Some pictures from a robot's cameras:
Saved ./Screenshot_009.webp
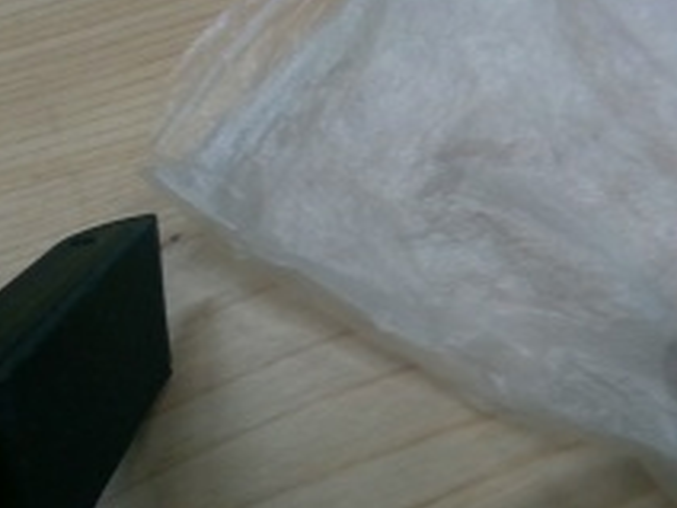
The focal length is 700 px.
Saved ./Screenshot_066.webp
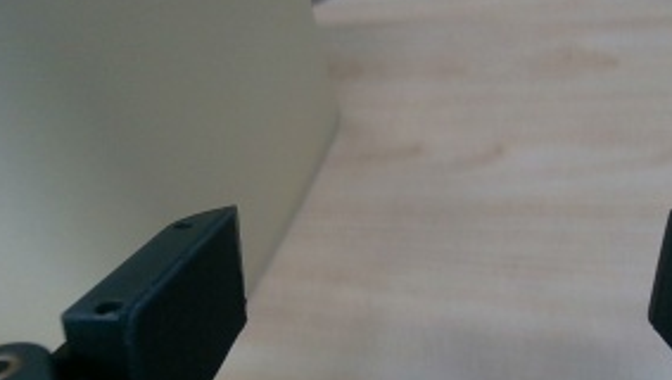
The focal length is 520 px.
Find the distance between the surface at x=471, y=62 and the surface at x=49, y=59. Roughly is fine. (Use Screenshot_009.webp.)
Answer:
Estimated: 8 cm.
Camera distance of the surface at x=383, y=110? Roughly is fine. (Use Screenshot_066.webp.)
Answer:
Roughly 24 cm.
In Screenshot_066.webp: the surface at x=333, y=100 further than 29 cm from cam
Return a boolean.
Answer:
False
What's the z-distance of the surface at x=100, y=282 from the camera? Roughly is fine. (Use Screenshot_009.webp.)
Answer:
8 cm, roughly.
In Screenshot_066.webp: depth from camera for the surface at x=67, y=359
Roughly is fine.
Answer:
Close to 7 cm.
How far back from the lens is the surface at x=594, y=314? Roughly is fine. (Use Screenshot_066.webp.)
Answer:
14 cm or so.
